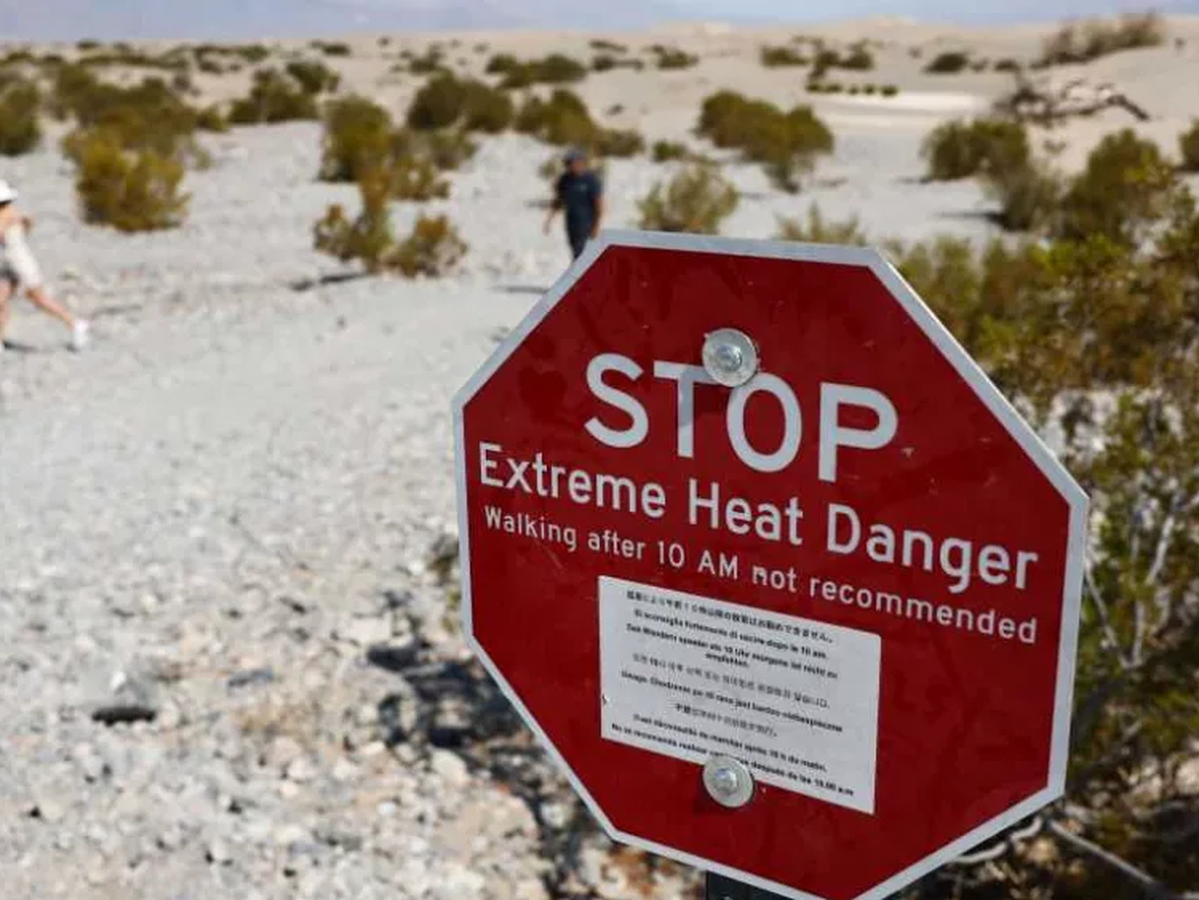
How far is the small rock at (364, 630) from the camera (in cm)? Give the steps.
Edges: (337, 634), (392, 630)
Real span ≈ 19.7 cm
Span in the image = √((392 − 337)² + (634 − 630)²) = 55 px
Focal length ≈ 1410 px
Distance = focal length × real span ÷ span in the image = 1410 × 19.7 ÷ 55 = 505.0 cm
